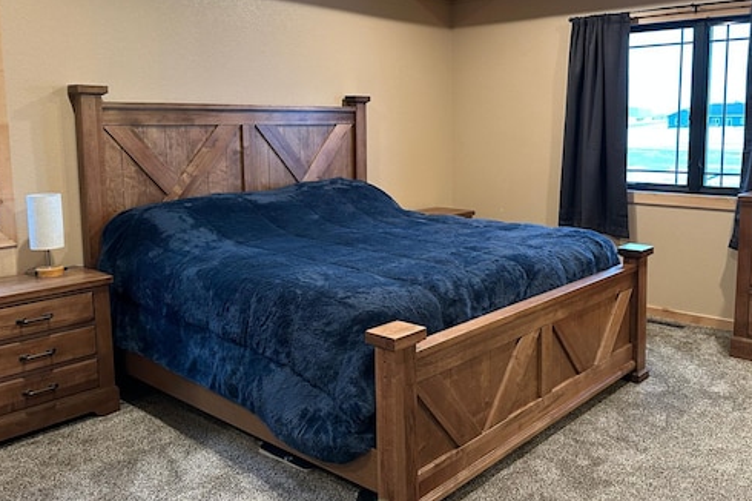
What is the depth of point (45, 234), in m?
3.123
